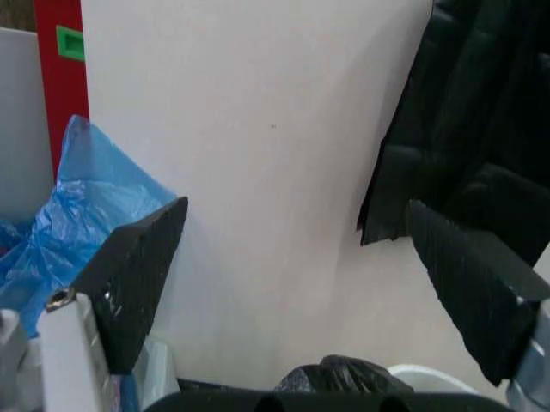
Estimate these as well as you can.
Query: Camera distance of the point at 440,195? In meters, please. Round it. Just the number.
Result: 0.44
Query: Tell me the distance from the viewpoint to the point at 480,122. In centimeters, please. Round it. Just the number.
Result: 40
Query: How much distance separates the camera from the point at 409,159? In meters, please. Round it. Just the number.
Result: 0.38
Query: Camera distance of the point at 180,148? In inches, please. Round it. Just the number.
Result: 17
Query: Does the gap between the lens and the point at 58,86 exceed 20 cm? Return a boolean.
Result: true
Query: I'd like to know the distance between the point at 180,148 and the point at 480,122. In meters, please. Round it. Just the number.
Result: 0.45
